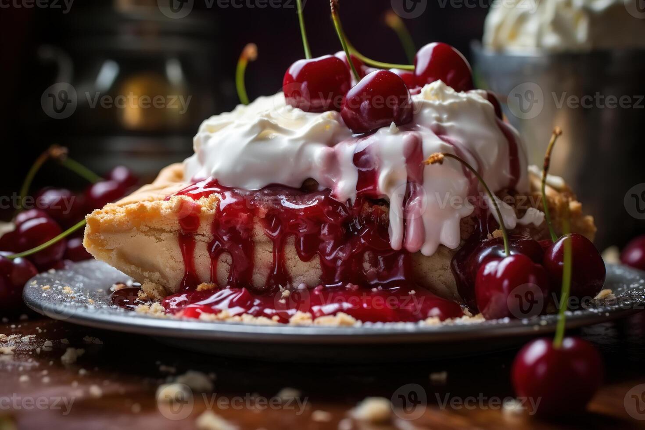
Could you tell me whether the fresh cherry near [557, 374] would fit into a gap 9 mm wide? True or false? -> false
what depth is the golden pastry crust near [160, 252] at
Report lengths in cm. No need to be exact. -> 32 cm
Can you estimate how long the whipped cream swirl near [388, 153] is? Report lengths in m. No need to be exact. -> 0.10 m
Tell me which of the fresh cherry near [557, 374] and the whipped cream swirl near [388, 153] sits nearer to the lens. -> the fresh cherry
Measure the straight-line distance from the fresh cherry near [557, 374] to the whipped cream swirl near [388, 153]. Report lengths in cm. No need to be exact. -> 9 cm
